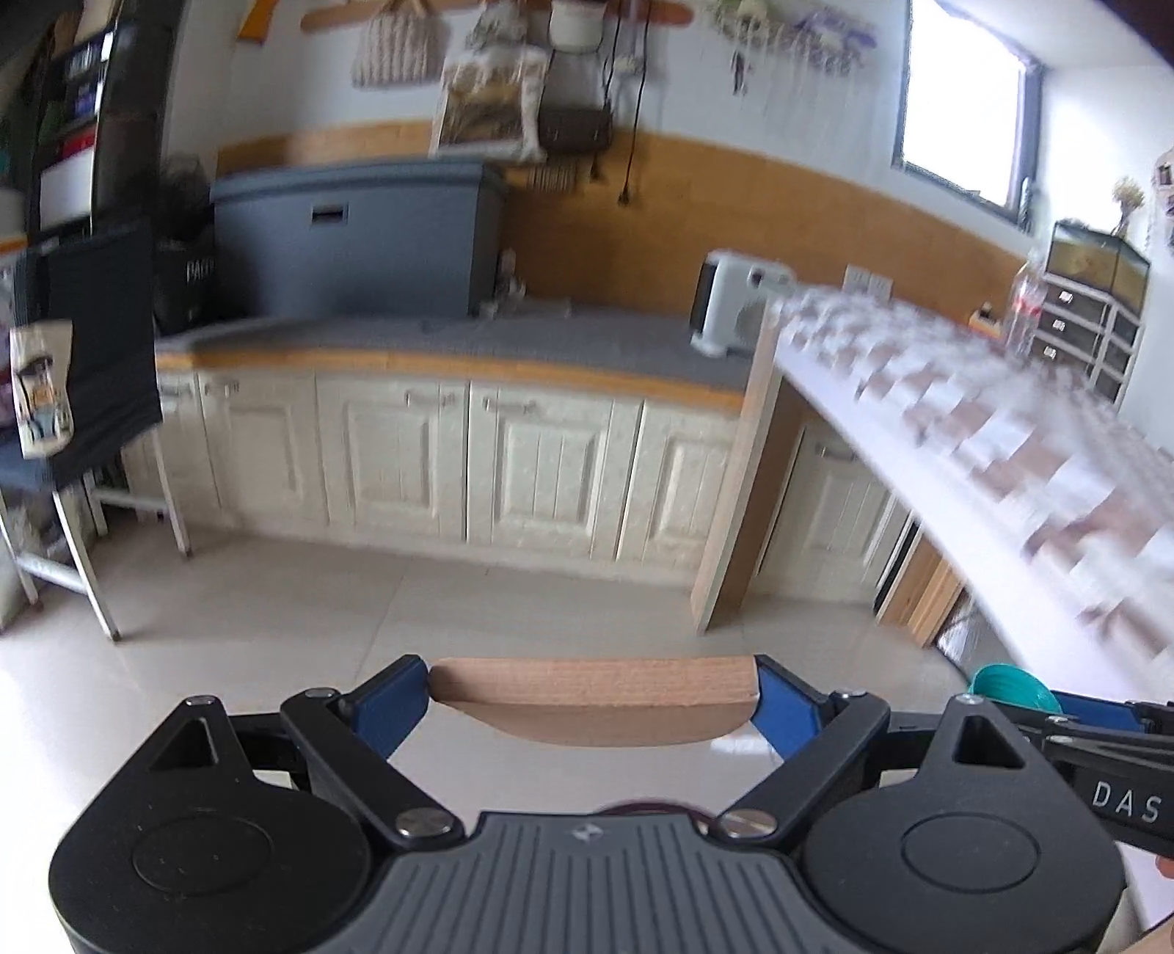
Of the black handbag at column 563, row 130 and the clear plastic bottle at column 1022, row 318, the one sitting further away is the black handbag.
